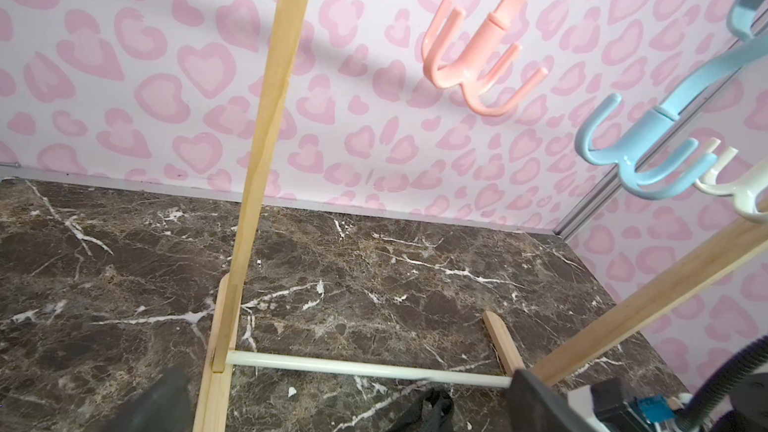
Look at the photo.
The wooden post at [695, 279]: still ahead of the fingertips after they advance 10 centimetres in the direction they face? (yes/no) Yes
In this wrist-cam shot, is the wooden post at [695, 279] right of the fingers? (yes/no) Yes
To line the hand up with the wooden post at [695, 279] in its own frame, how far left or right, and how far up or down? Right 34.0 centimetres and down 12.5 centimetres
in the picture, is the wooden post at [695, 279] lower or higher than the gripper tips Higher
